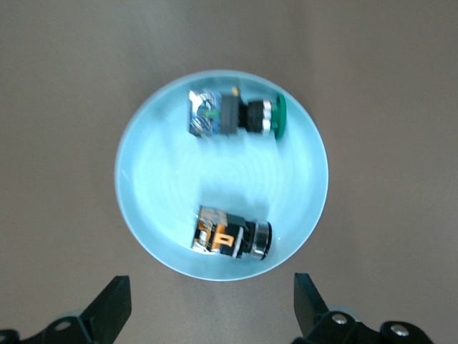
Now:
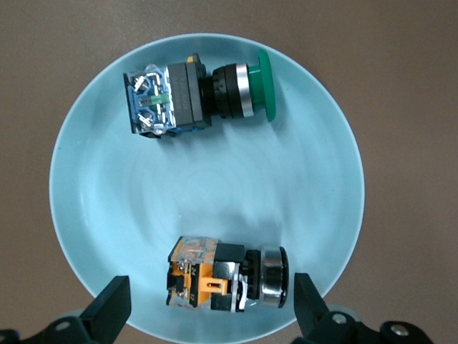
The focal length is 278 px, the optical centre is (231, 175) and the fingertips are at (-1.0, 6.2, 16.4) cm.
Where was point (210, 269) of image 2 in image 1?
[223, 229]
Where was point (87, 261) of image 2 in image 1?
[132, 212]
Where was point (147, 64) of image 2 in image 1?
[203, 86]
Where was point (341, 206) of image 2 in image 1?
[309, 203]
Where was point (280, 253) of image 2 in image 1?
[267, 226]
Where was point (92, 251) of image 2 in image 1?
[135, 205]
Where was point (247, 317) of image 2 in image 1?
[240, 264]
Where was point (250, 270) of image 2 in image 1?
[248, 233]
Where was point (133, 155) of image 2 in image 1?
[176, 144]
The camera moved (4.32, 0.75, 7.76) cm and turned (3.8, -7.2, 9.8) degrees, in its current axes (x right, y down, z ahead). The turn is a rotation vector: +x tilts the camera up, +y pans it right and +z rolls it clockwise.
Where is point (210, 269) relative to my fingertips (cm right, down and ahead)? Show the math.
Same point in image 1: (223, 229)
Lens distortion: small
Corrected for the turn = (223, 229) rotated by (-3.8, 7.2, -9.8) degrees = (269, 246)
Disparity in x = 269 − 210 = 59 px
Pixels from centre = 269 − 231 = 38 px
Depth = (focal length × move right − pixels from centre × move ahead) / disparity = (278 × 4.32 − 38 × 7.76) / 59 = (1200.96 − 294.88) / 59 = 906.08 / 59 = 15.4 cm
Right of the camera = (x − centre x) × depth / focal length = (210 − 231) × 15.4 / 278 = -1.2 cm
Down from the camera = (y − centre y) × depth / focal length = (269 − 175) × 15.4 / 278 = 5.2 cm
From the fingertips = (right, down, depth) − fingertips = (-1.2, 5.2, 15.4) − (-1.0, 6.2, 16.4) = (-0.2, -1.0, -1.0) cm
Is that point where the fingertips would close? maybe
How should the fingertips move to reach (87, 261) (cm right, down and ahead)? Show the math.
Same point in image 1: (132, 212)
Lens distortion: small
Corrected for the turn = (132, 212) rotated by (-3.8, 7.2, -9.8) degrees = (178, 242)
Disparity in x = 178 − 87 = 91 px
Pixels from centre = 178 − 231 = -53 px
Depth = (focal length × move right − pixels from centre × move ahead) / disparity = (278 × 4.32 − (-53) × 7.76) / 91 = (1200.96 − (-411.28)) / 91 = 1612.24 / 91 = 17.7 cm
Right of the camera = (x − centre x) × depth / focal length = (87 − 231) × 17.7 / 278 = -9.2 cm
Down from the camera = (y − centre y) × depth / focal length = (261 − 175) × 17.7 / 278 = 5.5 cm
From the fingertips = (right, down, depth) − fingertips = (-9.2, 5.5, 17.7) − (-1.0, 6.2, 16.4) = (-8.2, -0.7, 1.3) cm
Is that point where the fingertips would close? no
